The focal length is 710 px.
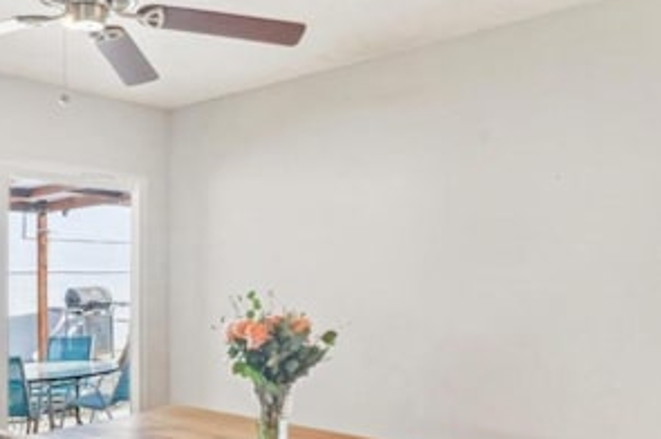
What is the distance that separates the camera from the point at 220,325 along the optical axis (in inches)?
170

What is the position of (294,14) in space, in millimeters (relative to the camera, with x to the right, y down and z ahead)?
(-150, -841, 3066)

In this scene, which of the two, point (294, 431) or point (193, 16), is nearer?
point (193, 16)

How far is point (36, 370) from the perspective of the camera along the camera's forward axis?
13.1ft

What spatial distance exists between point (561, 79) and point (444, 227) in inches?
31.6

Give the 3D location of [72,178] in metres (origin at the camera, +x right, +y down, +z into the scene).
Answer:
(-1.51, -0.23, 4.21)

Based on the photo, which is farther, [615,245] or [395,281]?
[395,281]

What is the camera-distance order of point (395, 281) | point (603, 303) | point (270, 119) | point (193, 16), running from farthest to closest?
point (270, 119), point (395, 281), point (603, 303), point (193, 16)

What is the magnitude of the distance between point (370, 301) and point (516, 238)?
835 millimetres

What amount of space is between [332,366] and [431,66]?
1.57m

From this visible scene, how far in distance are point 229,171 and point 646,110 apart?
2.38 m

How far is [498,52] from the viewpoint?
3.24 meters

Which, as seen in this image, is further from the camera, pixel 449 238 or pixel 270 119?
pixel 270 119

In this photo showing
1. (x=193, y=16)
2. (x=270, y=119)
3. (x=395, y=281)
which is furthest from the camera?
(x=270, y=119)

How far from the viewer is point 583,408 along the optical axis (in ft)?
9.36

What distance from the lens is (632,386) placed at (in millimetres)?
2752

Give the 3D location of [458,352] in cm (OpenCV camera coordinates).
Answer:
(59, 62, 324)

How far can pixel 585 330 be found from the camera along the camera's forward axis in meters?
2.88

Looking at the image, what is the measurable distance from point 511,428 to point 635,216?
1.02m

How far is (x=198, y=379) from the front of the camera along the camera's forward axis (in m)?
4.41

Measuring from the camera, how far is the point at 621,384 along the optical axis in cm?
278

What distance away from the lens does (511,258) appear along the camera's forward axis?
10.2 feet

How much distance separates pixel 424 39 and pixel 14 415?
2.97 metres
